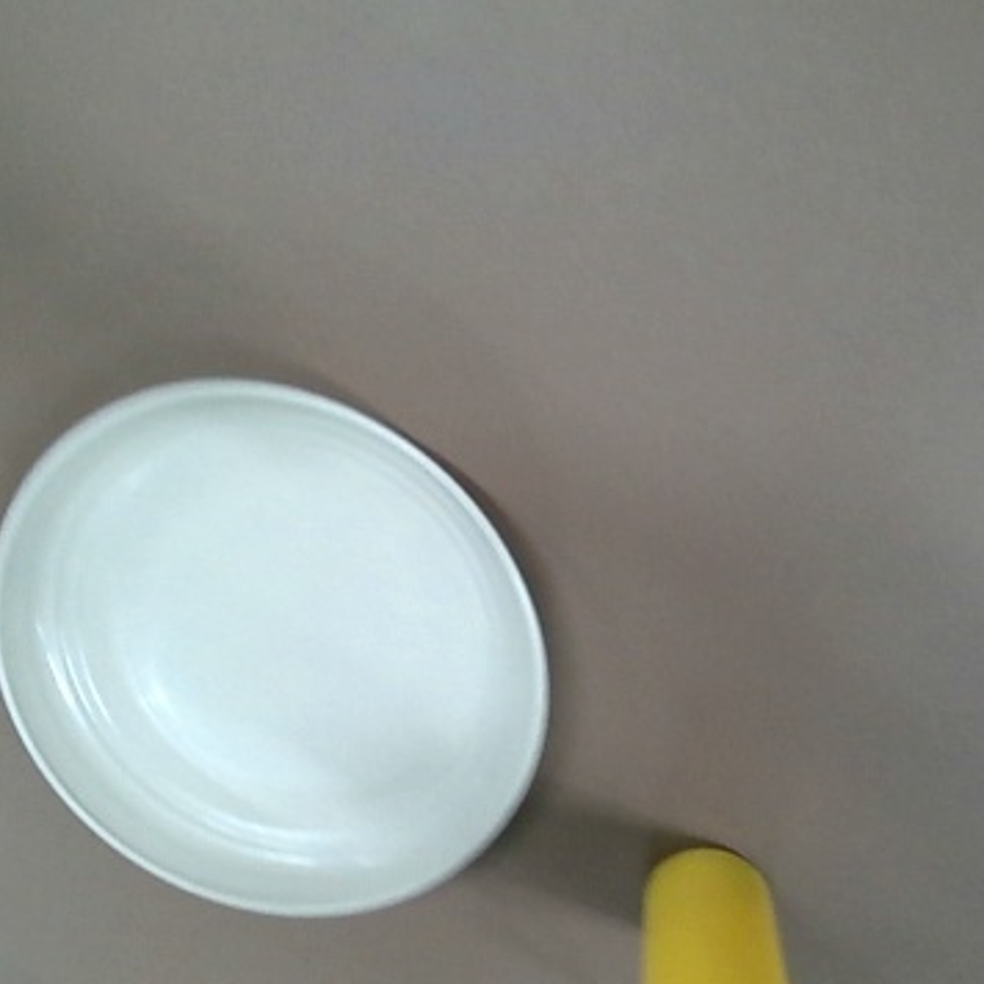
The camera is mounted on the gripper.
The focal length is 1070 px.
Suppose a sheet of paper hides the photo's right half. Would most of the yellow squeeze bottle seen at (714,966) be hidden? Yes
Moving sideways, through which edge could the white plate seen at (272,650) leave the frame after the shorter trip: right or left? Left
